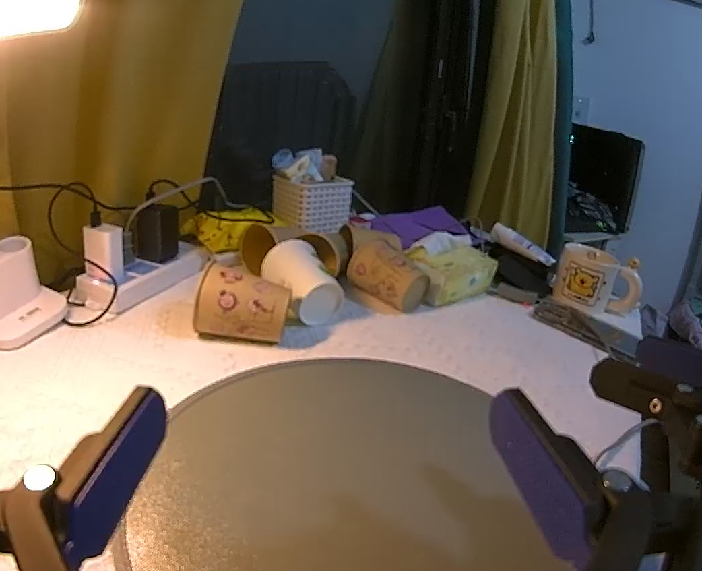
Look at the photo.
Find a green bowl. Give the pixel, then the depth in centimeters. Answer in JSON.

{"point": null, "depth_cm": null}

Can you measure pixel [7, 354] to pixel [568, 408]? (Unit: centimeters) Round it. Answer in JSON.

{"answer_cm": 52}

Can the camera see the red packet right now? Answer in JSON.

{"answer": false}

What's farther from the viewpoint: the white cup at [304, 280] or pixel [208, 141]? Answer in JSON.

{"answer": "pixel [208, 141]"}

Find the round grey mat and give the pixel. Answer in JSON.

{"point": [348, 525]}

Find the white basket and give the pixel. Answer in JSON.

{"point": [312, 199]}

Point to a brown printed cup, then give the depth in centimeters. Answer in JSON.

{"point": [242, 304], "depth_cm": 36}

